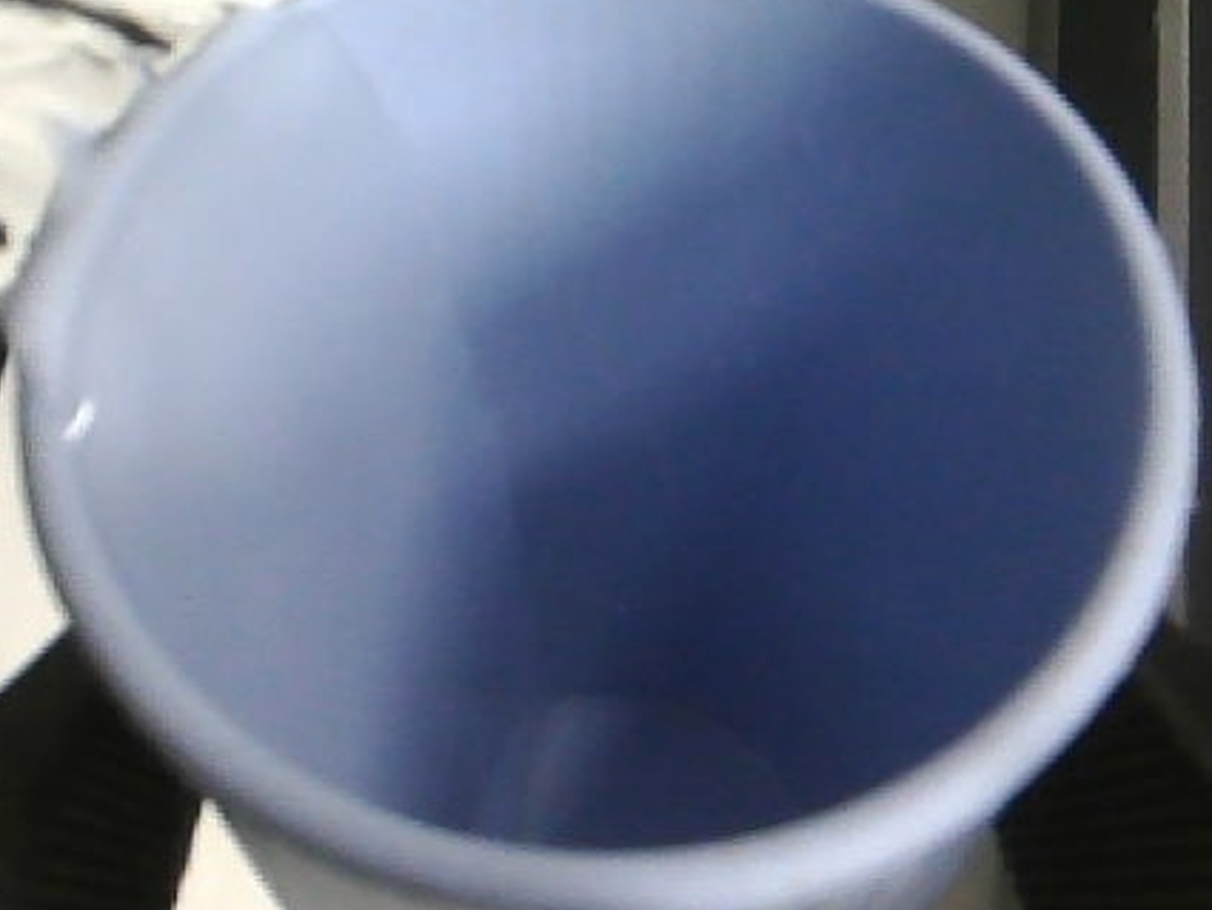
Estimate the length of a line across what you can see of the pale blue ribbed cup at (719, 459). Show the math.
Physical size: about 7.7 cm
Edge pixels: (29, 459), (1193, 459)
Size in pixels = 1193 - 29 = 1164 px
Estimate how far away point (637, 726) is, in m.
0.180
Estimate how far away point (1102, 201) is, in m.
0.106
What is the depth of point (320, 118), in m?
0.129
